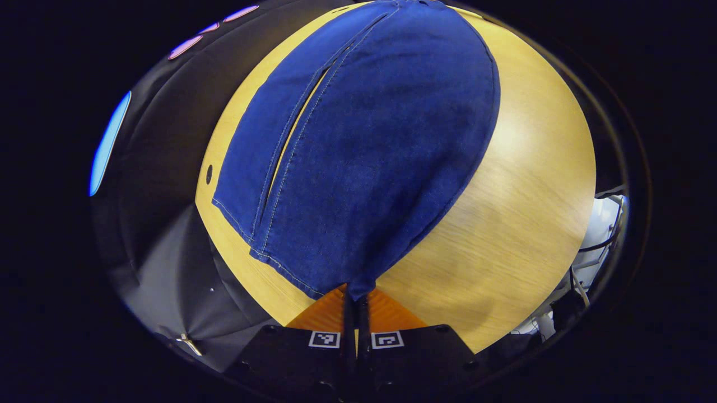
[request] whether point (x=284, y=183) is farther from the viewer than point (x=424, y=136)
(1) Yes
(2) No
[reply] 1
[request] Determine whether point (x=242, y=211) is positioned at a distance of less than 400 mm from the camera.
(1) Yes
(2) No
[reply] 1
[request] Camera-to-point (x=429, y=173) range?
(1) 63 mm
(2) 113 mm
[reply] 2
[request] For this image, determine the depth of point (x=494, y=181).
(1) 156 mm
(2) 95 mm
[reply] 2
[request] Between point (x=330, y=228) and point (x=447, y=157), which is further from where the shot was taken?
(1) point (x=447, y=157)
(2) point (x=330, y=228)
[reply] 2
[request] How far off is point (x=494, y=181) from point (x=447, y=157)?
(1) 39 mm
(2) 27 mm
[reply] 1
